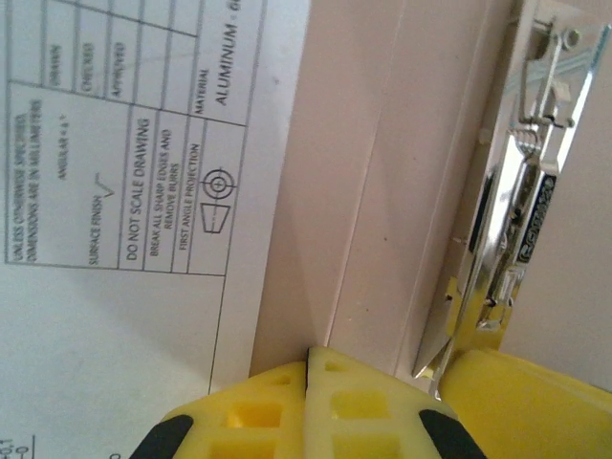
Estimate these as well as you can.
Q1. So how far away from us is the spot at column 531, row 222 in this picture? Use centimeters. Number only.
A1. 9.6

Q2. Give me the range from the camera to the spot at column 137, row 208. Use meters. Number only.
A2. 0.070

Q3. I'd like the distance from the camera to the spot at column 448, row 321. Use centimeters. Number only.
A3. 9.9

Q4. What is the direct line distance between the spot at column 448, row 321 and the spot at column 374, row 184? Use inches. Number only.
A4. 1.7

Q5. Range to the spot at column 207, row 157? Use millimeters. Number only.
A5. 72

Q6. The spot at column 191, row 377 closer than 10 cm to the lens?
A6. yes

